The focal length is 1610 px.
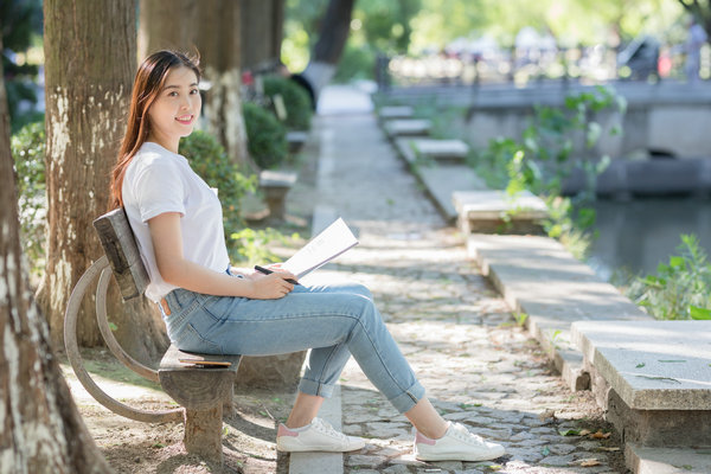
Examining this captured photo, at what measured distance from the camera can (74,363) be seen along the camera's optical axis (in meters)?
6.14

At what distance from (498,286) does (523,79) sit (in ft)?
133

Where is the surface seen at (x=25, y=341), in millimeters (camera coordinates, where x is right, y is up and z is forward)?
(-870, -276, 4246)

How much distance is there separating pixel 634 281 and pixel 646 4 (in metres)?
65.7

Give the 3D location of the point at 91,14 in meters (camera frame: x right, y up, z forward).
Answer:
(-1.38, 1.16, 8.42)

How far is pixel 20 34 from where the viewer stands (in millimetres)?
31567

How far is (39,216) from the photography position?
10.9 metres

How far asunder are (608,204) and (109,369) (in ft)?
103

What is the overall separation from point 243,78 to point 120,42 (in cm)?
1863

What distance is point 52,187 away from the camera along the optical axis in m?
8.59

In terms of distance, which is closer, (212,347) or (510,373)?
(212,347)

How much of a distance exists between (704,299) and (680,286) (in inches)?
37.5

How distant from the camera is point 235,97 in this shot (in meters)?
19.6

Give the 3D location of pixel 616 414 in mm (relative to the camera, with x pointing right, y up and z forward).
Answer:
(1178, -799, 7265)

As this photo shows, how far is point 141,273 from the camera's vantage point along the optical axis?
5.89 meters

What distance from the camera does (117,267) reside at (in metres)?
5.78

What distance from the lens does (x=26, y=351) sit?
425 centimetres

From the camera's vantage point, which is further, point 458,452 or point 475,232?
point 475,232

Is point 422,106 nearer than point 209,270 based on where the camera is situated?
No

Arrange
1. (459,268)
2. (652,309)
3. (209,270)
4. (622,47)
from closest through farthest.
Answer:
1. (209,270)
2. (652,309)
3. (459,268)
4. (622,47)

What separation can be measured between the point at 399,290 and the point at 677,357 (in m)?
5.50

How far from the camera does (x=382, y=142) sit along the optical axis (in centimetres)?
3208

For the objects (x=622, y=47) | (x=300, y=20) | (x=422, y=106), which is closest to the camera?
(x=422, y=106)
